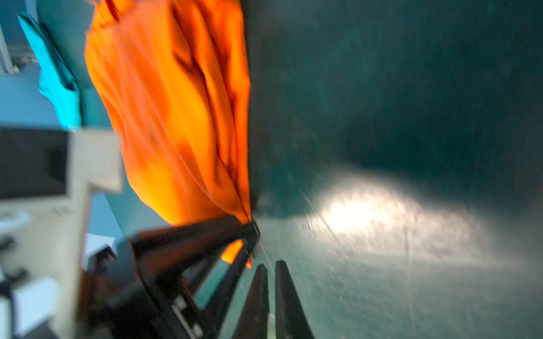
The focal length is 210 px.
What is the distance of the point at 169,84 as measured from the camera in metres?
0.13

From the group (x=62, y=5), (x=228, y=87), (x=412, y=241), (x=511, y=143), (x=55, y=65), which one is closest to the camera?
(x=511, y=143)

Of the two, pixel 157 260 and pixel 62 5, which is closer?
pixel 157 260

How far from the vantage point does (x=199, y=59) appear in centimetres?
12.7

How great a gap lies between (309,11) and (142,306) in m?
0.15

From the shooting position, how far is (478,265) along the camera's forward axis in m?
0.09

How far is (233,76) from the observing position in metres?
0.13

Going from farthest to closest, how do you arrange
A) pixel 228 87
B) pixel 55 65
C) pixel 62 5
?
pixel 55 65, pixel 62 5, pixel 228 87

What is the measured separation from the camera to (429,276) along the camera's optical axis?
104 mm

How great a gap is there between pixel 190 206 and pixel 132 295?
3.50 inches

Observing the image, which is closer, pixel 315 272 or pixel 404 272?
pixel 404 272

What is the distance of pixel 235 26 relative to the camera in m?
0.12

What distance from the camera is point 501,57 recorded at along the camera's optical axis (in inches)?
2.64

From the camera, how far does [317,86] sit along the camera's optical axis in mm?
106

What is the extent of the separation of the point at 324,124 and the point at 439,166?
5.1 centimetres

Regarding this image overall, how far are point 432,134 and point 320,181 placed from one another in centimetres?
5.7

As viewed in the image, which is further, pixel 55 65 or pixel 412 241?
pixel 55 65

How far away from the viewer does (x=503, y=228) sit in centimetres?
8.2

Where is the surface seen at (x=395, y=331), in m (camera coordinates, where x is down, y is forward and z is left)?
(0.089, 0.128, -0.072)

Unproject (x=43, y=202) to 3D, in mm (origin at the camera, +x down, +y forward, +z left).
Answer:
(14, 88, 99)

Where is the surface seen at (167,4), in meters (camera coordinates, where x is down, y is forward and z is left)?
(-0.091, 0.117, 0.061)

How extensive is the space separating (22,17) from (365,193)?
690 millimetres
